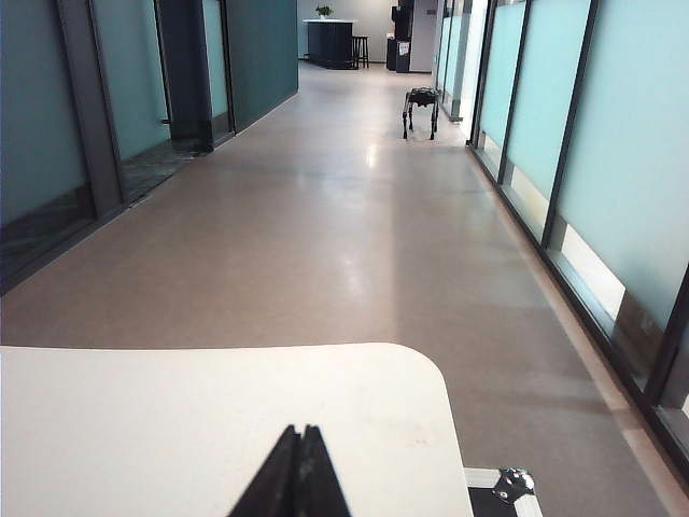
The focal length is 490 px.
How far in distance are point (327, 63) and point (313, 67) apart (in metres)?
0.54

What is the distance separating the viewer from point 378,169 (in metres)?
3.83

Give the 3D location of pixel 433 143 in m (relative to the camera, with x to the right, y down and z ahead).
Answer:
(0.803, -1.100, 4.762)

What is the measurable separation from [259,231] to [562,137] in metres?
1.56

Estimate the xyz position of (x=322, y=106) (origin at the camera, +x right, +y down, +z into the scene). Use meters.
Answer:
(-0.351, -1.871, 6.079)

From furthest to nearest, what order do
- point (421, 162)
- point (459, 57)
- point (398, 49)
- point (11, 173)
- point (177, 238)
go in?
1. point (398, 49)
2. point (459, 57)
3. point (421, 162)
4. point (177, 238)
5. point (11, 173)

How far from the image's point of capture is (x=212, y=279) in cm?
212.4

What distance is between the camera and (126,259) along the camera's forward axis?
2285 millimetres

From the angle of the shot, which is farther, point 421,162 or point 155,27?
point 421,162

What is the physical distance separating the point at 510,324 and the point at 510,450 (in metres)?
0.65

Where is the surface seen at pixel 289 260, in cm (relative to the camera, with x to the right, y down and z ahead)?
(-29.3, 1.5, 232.5)

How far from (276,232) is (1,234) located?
1.20 metres

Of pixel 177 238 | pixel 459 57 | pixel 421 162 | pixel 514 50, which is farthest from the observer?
pixel 459 57

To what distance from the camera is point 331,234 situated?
263.2cm

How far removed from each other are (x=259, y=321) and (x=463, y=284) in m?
0.90

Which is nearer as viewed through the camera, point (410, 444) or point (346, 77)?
point (410, 444)

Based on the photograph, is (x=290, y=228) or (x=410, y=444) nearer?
(x=410, y=444)

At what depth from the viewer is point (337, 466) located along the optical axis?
0.31 m

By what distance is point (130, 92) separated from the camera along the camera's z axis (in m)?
2.97

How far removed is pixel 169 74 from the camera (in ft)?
11.45

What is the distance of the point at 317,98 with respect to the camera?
6.46 meters

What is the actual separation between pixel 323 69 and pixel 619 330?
23.109 feet

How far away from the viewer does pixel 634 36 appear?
5.444 feet
